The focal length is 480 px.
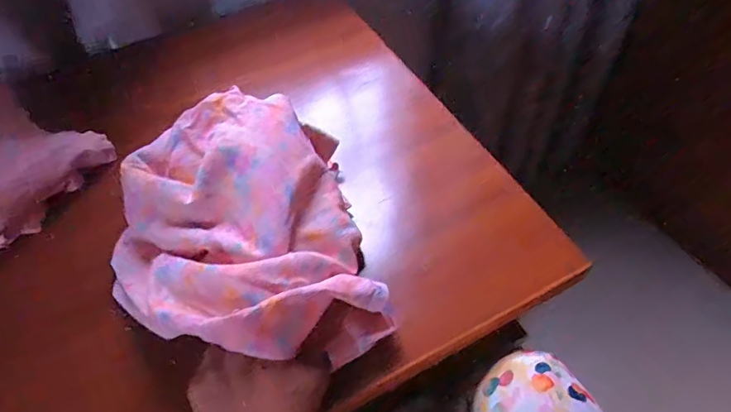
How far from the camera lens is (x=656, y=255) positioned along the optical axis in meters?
0.347

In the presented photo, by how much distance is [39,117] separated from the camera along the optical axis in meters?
0.602

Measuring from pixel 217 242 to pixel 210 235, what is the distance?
10 millimetres

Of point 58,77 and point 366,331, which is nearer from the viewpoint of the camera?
point 366,331

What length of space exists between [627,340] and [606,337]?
21 millimetres

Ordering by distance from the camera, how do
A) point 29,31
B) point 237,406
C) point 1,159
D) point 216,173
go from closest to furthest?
point 237,406 < point 216,173 < point 1,159 < point 29,31

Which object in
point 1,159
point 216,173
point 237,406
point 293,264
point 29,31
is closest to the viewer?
point 237,406

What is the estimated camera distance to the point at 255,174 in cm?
37.9

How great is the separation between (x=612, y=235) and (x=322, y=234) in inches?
8.90

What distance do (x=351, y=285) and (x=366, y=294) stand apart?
0.55 inches

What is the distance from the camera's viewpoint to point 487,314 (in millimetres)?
550

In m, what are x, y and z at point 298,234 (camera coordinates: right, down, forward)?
(-0.052, 0.022, 0.373)

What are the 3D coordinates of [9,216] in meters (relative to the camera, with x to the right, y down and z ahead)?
(-0.310, 0.009, 0.420)

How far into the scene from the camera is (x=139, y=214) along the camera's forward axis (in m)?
0.402

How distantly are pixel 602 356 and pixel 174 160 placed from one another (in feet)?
1.388

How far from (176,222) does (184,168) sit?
0.164ft

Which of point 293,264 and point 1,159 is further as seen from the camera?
point 1,159

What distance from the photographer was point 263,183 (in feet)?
1.236

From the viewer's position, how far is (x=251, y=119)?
40.5 centimetres

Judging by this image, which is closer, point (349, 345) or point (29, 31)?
point (349, 345)

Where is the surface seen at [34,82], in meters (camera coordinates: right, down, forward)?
(-0.407, -0.152, 0.592)

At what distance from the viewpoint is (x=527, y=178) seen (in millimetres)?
437

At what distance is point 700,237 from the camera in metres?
0.302
